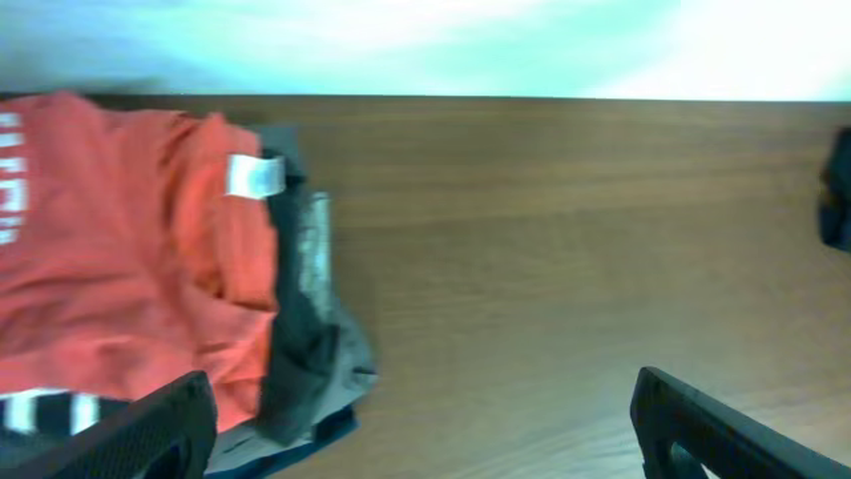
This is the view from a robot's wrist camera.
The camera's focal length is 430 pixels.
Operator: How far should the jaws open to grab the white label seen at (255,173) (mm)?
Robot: 38
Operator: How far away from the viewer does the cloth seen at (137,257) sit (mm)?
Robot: 280
